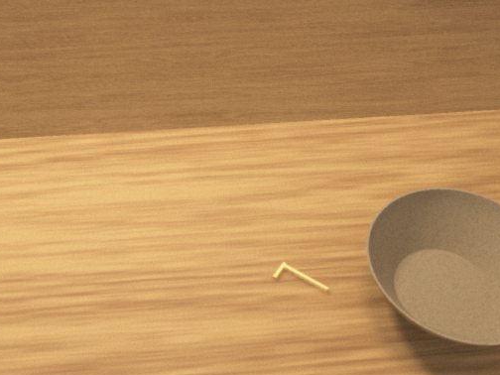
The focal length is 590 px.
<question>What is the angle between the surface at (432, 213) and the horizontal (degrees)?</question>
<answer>54</answer>
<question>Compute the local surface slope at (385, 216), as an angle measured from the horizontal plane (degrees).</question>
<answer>62</answer>
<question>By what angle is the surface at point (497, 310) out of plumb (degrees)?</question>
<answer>42</answer>
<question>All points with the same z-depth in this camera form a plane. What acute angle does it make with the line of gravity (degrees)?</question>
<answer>48</answer>
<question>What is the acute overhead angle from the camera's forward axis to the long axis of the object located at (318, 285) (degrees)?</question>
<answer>62</answer>
